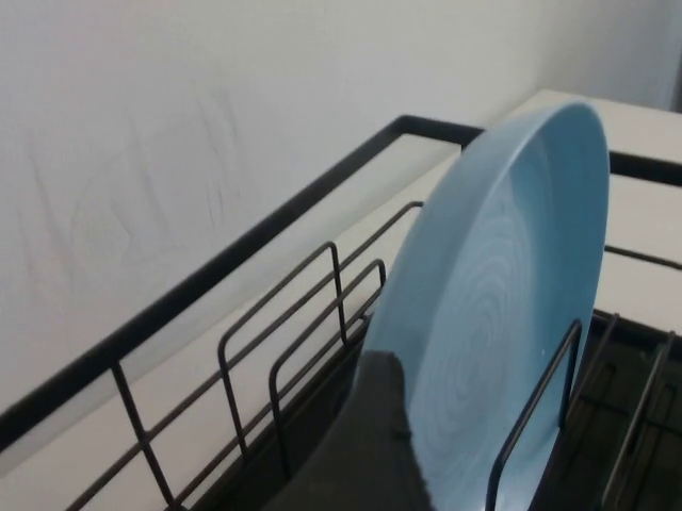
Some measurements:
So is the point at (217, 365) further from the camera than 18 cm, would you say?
Yes
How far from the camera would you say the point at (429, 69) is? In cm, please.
49.2
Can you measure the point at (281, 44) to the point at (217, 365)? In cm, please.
19.0
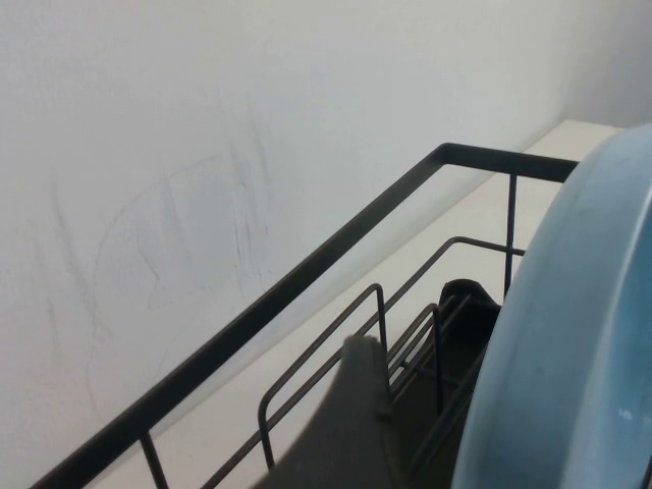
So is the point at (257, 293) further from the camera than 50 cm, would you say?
No
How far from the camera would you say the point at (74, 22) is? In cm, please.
23.9
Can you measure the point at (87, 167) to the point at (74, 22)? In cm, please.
5.7
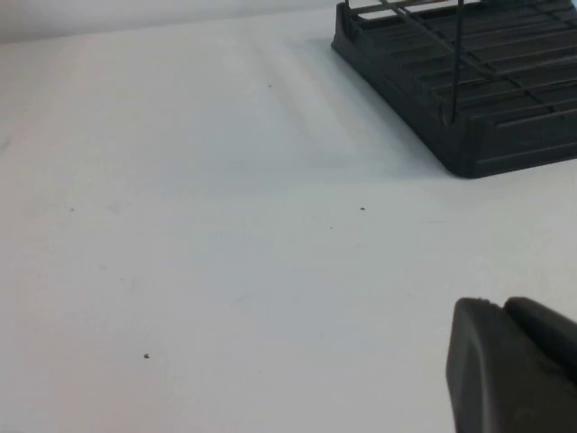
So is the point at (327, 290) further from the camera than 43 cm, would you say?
No
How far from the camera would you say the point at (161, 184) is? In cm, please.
39.7
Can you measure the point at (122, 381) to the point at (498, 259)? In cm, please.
21.7
